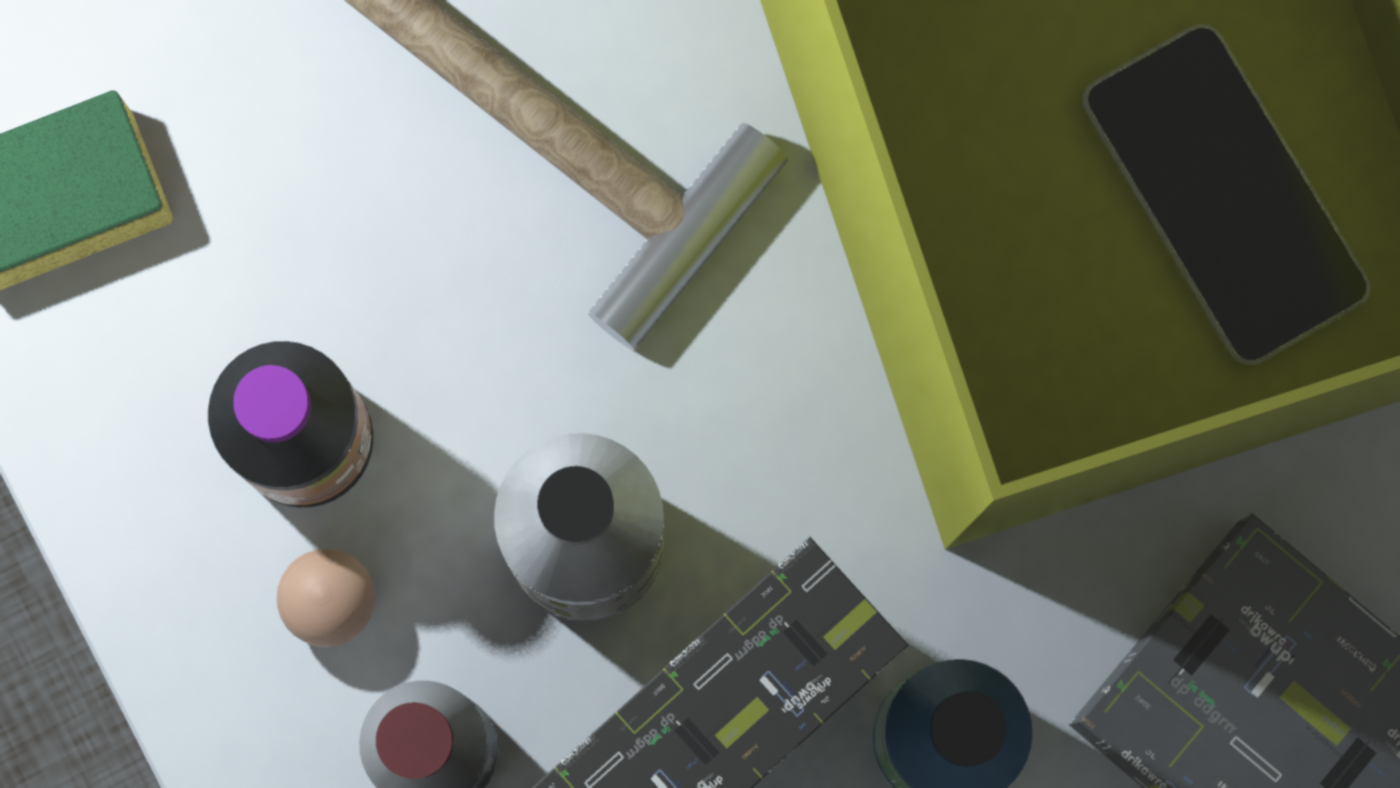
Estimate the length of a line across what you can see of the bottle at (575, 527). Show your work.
Physical size ~ 6.8 cm
Edges: (495, 527), (663, 527)
Apparent size = 663 - 495 = 168 px
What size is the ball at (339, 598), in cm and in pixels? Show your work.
Physical size ~ 4.2 cm
Edges: (276, 598), (374, 598)
Apparent size = 374 - 276 = 98 px
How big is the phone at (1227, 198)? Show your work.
Physical size ~ 14.7 cm
Edges: (1141, 55), (1309, 335)
Apparent size = sqrt((1309 - 1141)**2 + (335 - 55)**2) = 327 px
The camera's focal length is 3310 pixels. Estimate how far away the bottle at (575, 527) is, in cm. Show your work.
Depth = focal length * physical size / apparent size = 3310 * 6.8 / 168 = 134.0 cm
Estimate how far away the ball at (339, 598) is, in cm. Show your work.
Depth = focal length * physical size / apparent size = 3310 * 4.2 / 98 = 141.9 cm
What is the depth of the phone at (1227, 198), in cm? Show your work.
Depth = focal length * physical size / apparent size = 3310 * 14.7 / 327 = 148.8 cm
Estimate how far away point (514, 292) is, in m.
1.486
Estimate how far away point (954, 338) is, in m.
1.482
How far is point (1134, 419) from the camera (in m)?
1.478
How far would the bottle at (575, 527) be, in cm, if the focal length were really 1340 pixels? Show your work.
Depth = focal length * physical size / apparent size = 1340 * 6.8 / 168 = 54.2 cm
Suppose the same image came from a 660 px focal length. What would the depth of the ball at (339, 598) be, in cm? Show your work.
Depth = focal length * physical size / apparent size = 660 * 4.2 / 98 = 28.3 cm
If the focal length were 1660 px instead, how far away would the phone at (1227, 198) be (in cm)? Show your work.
Depth = focal length * physical size / apparent size = 1660 * 14.7 / 327 = 74.6 cm
